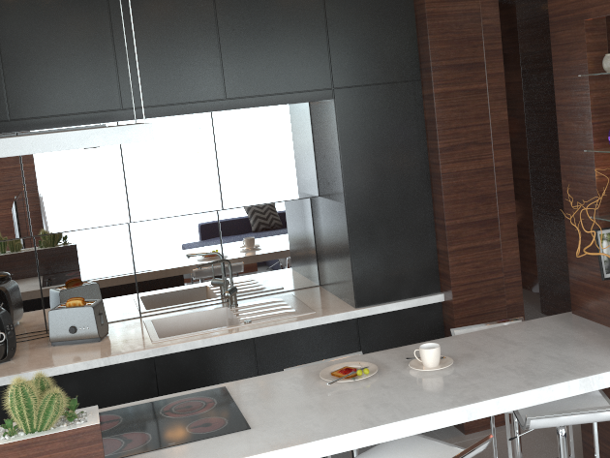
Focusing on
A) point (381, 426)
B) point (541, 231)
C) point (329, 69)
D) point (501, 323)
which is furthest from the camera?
point (541, 231)

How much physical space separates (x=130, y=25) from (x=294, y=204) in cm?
152

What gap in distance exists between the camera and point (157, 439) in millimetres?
3079

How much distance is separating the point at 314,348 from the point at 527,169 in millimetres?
3454

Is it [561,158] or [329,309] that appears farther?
[329,309]

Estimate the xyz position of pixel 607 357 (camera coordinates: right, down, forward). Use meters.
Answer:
(1.19, 0.51, 3.32)

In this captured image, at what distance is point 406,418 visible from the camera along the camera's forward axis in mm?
2977

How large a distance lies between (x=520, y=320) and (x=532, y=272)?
3.45 m

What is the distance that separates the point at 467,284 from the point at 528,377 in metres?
1.35

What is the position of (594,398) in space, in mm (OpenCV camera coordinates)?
(1112, 650, 3254)

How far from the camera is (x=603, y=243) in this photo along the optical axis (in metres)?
3.65

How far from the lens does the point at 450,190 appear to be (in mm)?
4453

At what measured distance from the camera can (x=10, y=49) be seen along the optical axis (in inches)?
155

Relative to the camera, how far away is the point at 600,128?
141 inches

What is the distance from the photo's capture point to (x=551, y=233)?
21.0ft

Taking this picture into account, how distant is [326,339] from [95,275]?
52.9 inches

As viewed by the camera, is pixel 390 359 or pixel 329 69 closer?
pixel 390 359

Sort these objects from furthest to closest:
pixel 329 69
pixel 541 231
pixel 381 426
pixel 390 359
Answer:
pixel 541 231 > pixel 329 69 > pixel 390 359 > pixel 381 426

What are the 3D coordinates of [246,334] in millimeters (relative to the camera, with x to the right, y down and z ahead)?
(-290, 527, 4365)

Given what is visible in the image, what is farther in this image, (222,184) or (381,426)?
(222,184)

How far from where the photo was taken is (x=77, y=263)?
4797mm

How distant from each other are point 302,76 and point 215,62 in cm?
44

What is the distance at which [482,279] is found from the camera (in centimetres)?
456
